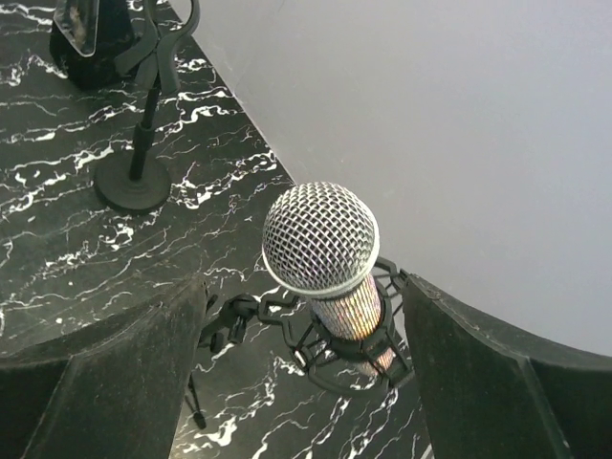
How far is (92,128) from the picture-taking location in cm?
58.4

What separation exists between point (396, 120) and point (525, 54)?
0.178 meters

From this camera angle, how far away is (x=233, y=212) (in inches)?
25.47

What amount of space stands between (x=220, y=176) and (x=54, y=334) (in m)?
0.344

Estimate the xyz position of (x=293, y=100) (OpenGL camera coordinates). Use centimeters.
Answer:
(-2.4, 23.4, -66.1)

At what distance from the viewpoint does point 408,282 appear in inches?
5.41

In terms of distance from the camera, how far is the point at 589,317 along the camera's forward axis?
0.472 m

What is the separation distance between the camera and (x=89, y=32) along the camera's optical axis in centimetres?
53.6

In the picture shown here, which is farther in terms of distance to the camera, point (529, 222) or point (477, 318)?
point (529, 222)

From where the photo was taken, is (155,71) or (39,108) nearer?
(155,71)

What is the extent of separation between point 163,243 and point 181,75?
346mm

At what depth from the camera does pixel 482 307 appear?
22.66 inches

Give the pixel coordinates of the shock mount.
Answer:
[330, 359]

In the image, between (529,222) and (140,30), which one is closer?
(529,222)

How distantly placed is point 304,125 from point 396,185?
200 mm

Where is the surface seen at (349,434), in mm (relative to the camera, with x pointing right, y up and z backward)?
(68, -319, -591)

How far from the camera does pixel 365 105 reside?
56.7 cm

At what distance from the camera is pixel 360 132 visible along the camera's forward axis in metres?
0.593
